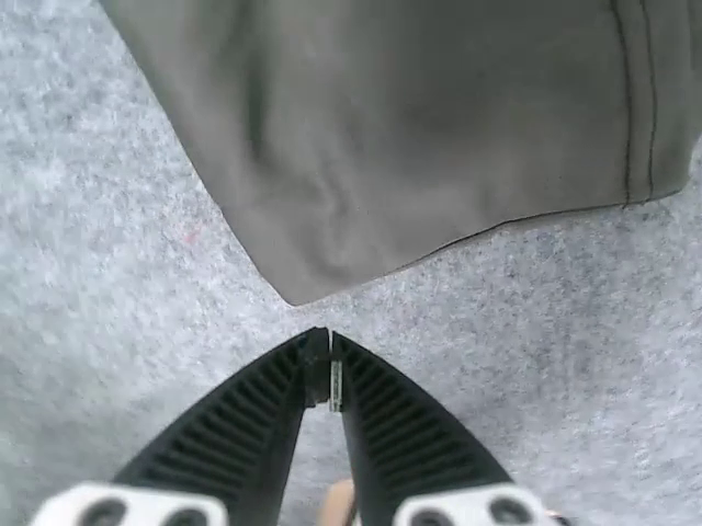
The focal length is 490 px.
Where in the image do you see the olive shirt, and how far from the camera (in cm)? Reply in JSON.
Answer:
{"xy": [417, 133], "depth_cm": 18.6}

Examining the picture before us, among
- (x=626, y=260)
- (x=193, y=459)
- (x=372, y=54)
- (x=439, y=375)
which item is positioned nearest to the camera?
(x=193, y=459)

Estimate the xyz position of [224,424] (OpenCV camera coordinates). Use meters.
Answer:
(-0.026, 0.031, 0.094)

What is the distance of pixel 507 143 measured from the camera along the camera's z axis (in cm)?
18.6

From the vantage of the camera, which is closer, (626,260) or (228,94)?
(228,94)

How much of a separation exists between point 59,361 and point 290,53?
0.596ft

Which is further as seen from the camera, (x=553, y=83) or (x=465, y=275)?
(x=465, y=275)

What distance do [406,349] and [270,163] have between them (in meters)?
0.104

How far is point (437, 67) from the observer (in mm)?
176

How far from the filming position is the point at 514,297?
0.709 ft

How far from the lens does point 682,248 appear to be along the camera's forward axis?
0.669 ft

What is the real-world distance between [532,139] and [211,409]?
0.149 metres

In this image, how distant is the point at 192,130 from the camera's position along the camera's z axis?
187 mm

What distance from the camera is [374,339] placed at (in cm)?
22.8

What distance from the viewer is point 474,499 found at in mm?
75

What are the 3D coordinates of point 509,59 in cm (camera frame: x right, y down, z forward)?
(5.2, -7.1, 17.4)

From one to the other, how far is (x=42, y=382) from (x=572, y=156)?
263mm

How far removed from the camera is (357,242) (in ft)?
0.676
